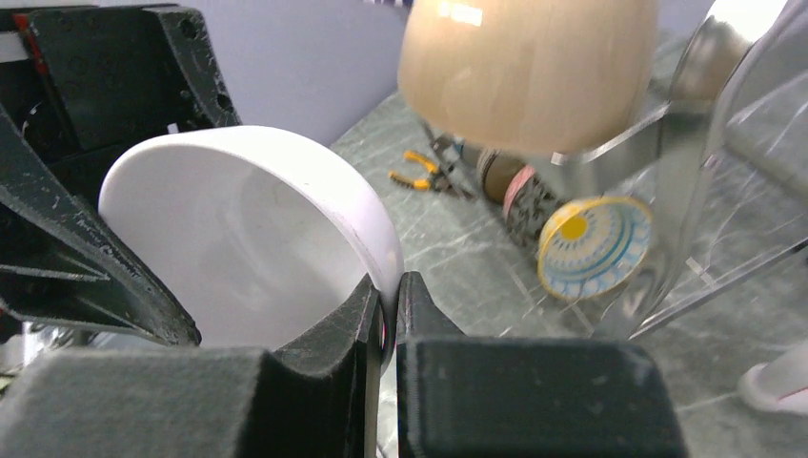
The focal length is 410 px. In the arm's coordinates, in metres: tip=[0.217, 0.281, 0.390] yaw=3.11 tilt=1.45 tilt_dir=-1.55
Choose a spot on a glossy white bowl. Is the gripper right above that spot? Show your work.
Glossy white bowl: at (248, 215)
Going straight down, the gripper lands at: (395, 279)
Gap right in the image ~ -0.055 m
Gap up in the image ~ 0.028 m
Image right, in the arm's axes = (cos(yaw), sin(yaw)) = (cos(3.11), sin(3.11)) = (-1.000, 0.032)
Image up, in the arm's axes = (-sin(yaw), cos(yaw)) = (-0.032, -1.000)
Move = gap right * image right + gap up * image up = -0.055 * (-1.000, 0.032) + 0.028 * (-0.032, -1.000) = (0.054, -0.030) m
Target = tip + move = (0.217, 0.281) + (0.054, -0.030) = (0.271, 0.251) m
Length of the move = sqrt(0.054**2 + (-0.030)**2) = 0.062 m
Lined up (within 0.02 m)? 0.062 >= 0.02, so no
